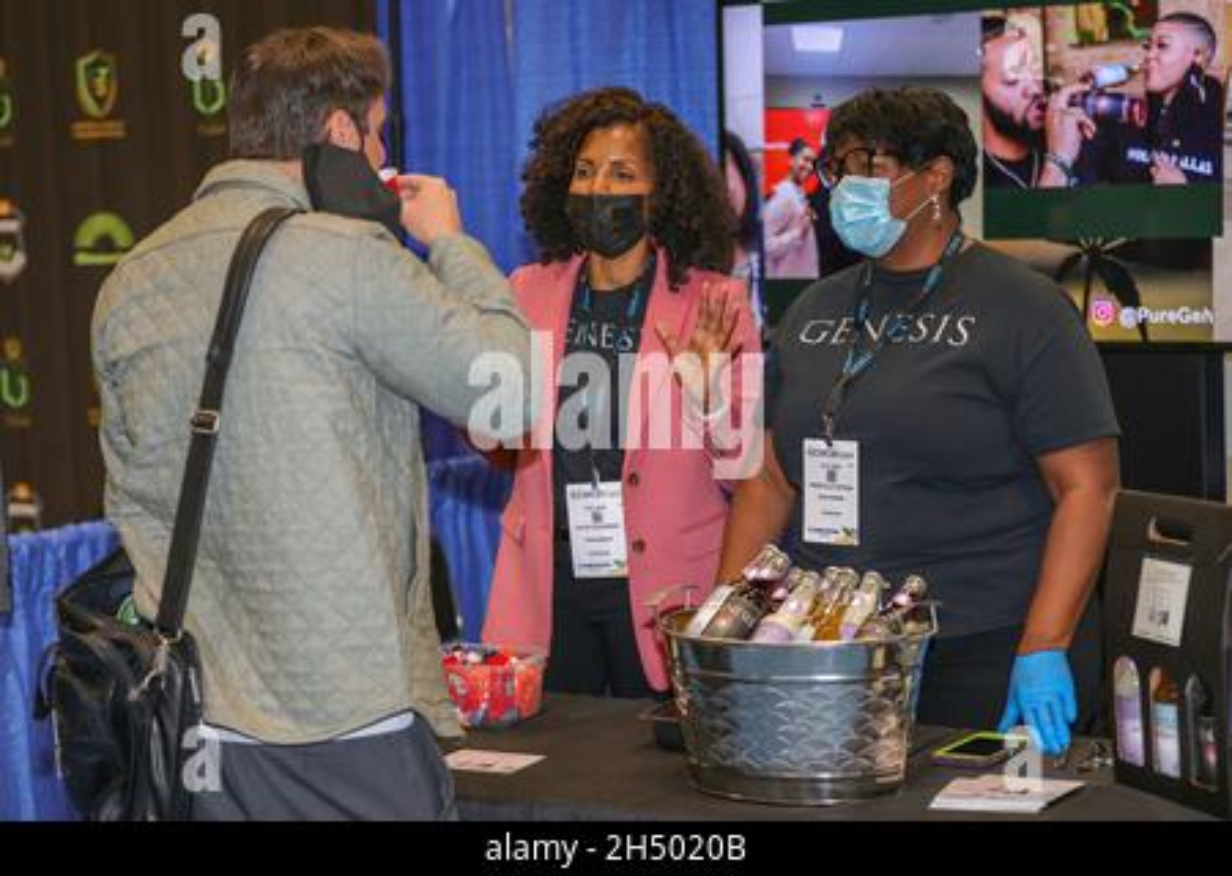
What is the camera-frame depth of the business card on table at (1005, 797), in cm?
217.2
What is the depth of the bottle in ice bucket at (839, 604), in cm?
222.2
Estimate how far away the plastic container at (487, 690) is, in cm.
256.4
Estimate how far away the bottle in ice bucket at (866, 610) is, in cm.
219.3
